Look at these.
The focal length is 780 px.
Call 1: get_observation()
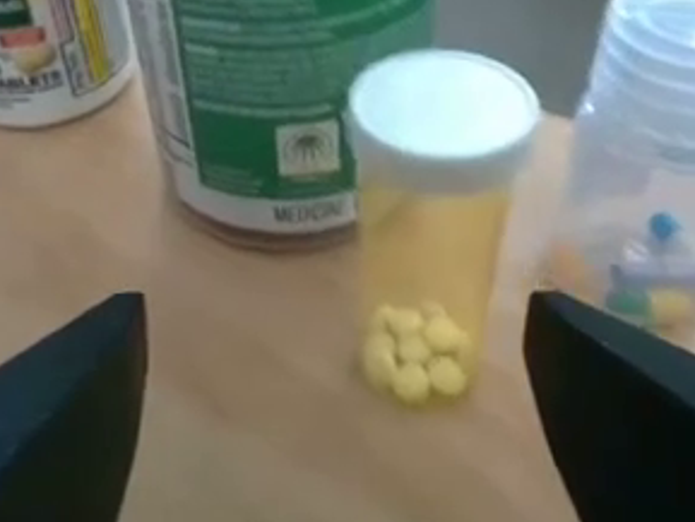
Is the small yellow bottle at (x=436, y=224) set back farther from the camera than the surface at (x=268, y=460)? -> Nope.
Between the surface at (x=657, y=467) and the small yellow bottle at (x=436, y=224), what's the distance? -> About 0.049 m.
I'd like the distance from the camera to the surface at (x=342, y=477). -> About 0.140 m.
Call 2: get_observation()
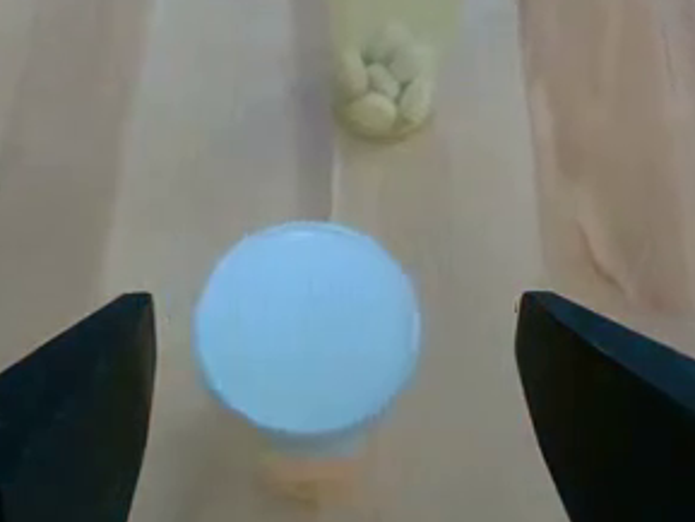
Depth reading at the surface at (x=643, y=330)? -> About 0.156 m.
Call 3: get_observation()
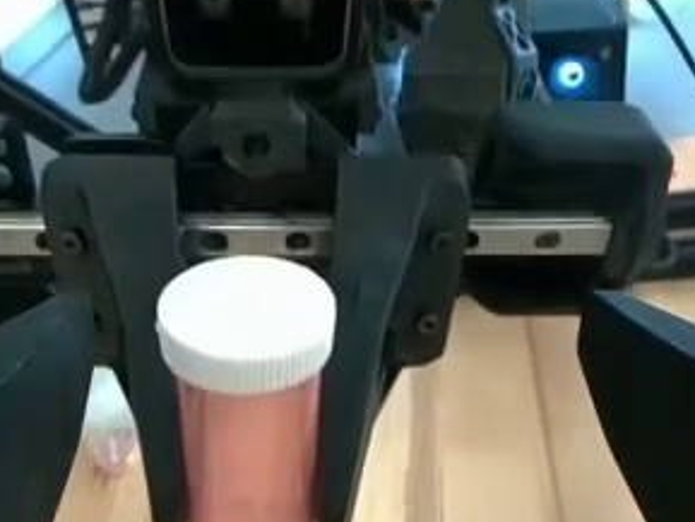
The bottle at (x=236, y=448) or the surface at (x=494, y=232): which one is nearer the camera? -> The bottle at (x=236, y=448).
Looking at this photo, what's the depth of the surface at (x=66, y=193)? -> About 0.160 m.
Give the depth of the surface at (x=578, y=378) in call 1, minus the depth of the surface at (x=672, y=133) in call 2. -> -0.080 m.
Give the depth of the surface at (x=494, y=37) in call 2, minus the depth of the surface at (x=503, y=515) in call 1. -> 0.048 m.
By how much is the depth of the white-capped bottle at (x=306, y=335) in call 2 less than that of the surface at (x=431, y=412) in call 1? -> 0.057 m.
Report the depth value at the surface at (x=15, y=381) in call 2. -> About 0.076 m.
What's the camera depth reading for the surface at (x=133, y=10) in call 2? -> About 0.185 m.
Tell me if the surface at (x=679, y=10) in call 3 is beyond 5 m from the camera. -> Nope.
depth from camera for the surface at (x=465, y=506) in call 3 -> About 0.398 m.
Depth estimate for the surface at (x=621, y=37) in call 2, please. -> About 0.186 m.
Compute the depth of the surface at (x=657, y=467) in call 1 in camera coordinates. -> About 0.081 m.
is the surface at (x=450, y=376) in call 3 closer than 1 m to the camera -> Yep.
